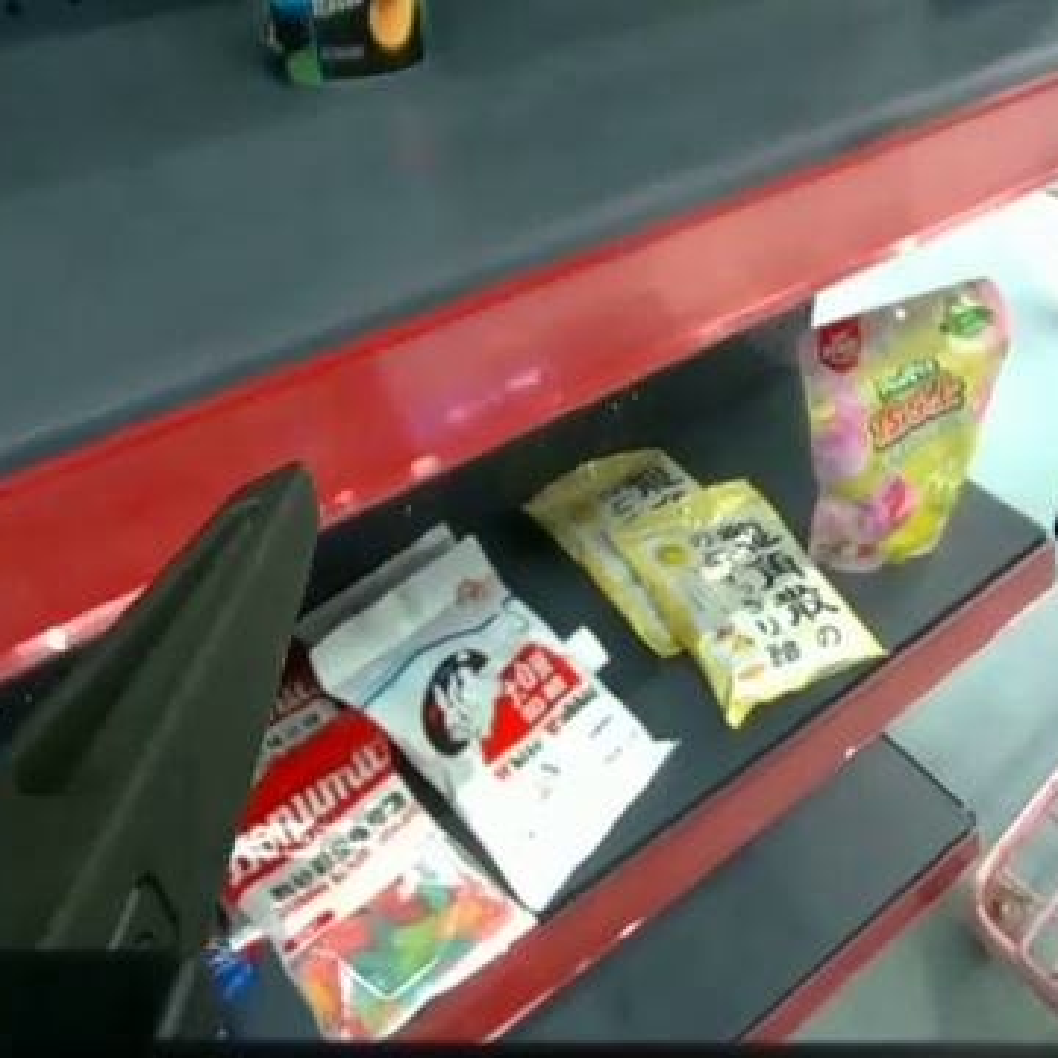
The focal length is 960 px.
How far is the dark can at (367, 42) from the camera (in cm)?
36.3
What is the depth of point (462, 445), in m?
0.271
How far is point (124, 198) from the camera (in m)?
0.310
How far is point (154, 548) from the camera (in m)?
0.232
